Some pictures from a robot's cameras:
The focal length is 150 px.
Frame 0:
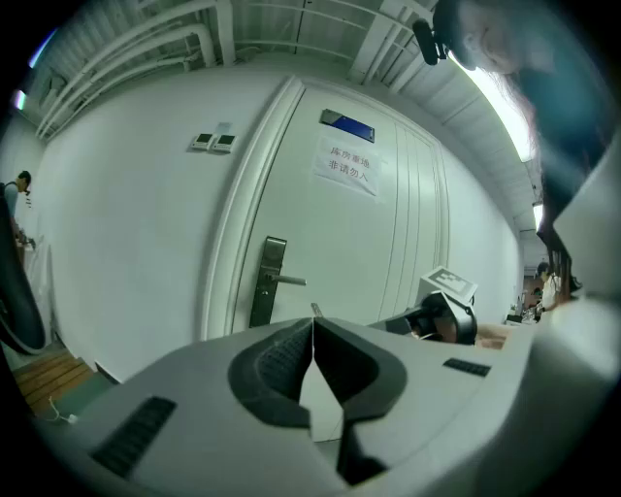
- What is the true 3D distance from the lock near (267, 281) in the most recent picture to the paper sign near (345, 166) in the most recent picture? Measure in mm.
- 549 mm.
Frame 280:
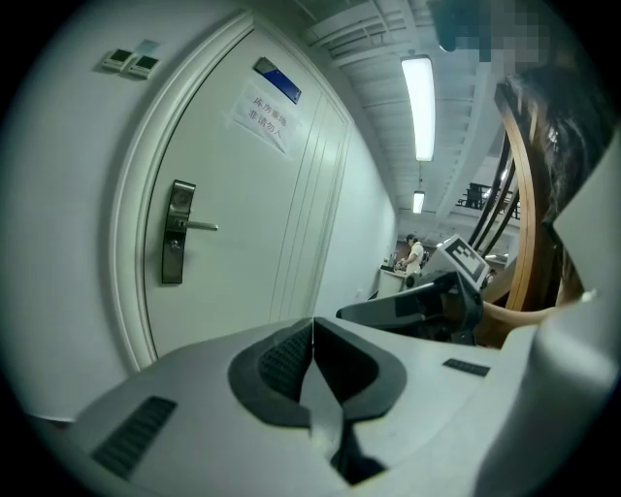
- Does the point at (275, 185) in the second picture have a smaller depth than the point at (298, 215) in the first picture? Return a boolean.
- False
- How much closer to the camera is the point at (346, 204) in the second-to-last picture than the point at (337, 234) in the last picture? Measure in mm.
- 633 mm.
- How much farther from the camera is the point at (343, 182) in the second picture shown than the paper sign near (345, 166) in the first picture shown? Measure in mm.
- 536 mm.
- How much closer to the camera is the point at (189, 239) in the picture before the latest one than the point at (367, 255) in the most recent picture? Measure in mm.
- 1572 mm.
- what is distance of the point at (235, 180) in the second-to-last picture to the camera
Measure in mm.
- 451 mm.
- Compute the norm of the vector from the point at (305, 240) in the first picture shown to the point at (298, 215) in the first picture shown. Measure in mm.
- 90 mm.
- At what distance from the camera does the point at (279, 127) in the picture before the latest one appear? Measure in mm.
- 516 mm.
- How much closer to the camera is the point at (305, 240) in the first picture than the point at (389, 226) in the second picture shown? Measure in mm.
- 2491 mm.
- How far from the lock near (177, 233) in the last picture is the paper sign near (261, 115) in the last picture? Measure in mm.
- 561 mm.
